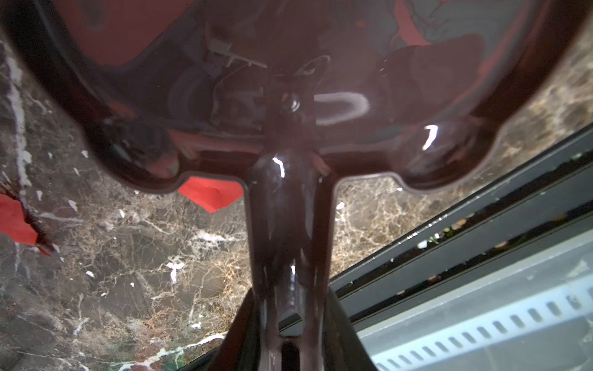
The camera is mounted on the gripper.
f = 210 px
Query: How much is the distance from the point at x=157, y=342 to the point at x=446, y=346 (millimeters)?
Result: 274 millimeters
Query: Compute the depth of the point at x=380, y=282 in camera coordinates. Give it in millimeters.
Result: 149 millimeters
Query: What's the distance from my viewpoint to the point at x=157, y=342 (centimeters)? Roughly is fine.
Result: 22 centimeters
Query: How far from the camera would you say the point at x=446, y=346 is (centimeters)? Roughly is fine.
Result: 17 centimeters
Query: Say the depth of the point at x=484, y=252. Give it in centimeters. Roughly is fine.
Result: 14 centimeters
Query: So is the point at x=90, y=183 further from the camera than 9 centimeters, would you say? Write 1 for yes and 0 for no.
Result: 1
